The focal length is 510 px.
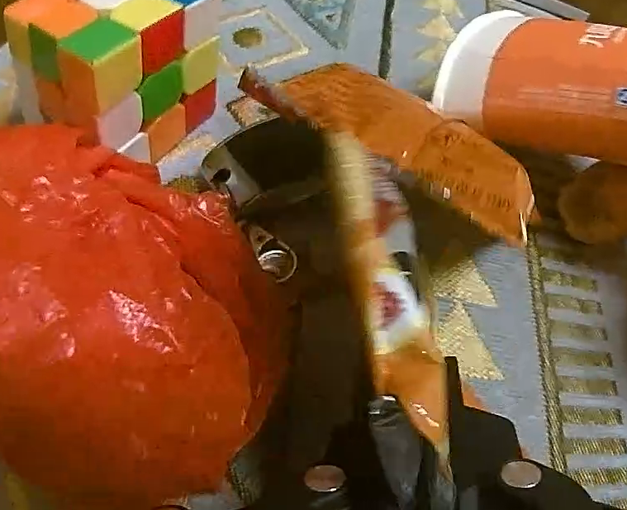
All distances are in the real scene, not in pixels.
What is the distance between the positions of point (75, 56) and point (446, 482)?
133mm

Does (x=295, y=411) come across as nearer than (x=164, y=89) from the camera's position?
Yes

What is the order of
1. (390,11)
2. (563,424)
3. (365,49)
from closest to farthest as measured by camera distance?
(563,424), (365,49), (390,11)

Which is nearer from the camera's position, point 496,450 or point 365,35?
point 496,450

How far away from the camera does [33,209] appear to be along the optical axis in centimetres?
8.4

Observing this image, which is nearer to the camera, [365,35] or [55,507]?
[55,507]

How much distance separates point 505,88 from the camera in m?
0.156

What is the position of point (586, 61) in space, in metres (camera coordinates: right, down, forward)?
(0.088, -0.066, 0.143)

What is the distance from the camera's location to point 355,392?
0.136m

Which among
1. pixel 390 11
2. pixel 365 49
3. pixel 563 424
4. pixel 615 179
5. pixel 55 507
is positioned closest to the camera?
pixel 55 507

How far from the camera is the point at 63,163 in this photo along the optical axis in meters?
0.095

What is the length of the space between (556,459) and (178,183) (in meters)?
0.149

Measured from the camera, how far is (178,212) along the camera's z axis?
0.101m

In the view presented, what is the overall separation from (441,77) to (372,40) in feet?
0.272

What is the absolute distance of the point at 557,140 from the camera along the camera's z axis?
0.151 metres

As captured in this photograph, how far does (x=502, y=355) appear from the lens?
0.491 feet

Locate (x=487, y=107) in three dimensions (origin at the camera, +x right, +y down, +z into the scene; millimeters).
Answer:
(58, -50, 160)

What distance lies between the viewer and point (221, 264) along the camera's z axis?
0.101 metres

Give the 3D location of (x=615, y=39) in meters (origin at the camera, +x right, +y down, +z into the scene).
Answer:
(0.102, -0.077, 0.143)

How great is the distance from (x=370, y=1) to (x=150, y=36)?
16.5 centimetres

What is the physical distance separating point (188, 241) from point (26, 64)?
0.099 metres

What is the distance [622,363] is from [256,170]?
14.2 cm

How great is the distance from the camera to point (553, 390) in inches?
5.67
